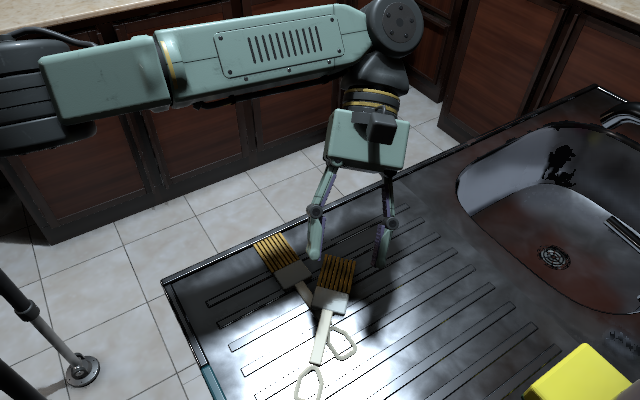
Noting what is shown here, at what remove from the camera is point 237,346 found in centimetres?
51.4

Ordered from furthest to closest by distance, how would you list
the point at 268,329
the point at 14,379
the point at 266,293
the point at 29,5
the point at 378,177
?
1. the point at 378,177
2. the point at 29,5
3. the point at 14,379
4. the point at 266,293
5. the point at 268,329

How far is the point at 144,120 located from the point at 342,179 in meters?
0.88

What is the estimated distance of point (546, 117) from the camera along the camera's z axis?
853mm

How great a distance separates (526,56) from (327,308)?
1.58m

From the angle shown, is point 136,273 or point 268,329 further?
point 136,273

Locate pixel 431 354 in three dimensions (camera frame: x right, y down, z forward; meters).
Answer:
(0.129, 0.179, 0.512)

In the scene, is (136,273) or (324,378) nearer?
(324,378)

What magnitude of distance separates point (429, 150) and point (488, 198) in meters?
1.36

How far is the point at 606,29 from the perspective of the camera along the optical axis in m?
1.44

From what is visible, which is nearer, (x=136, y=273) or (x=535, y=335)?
(x=535, y=335)

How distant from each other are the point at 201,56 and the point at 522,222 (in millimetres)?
707

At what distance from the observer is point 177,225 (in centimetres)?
181.8

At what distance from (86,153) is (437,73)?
5.701 ft

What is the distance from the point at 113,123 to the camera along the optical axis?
5.050 feet

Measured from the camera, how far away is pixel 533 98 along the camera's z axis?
1.78m

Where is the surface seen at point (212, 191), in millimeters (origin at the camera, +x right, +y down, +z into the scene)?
(-477, -38, 1960)

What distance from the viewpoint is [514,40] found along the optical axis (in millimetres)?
1739

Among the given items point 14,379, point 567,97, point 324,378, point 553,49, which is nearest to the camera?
point 324,378

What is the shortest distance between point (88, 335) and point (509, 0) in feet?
6.38

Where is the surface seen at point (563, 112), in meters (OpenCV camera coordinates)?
(0.477, -0.172, 0.866)

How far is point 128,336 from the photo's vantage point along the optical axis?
1.48 m

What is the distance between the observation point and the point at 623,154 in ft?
2.69
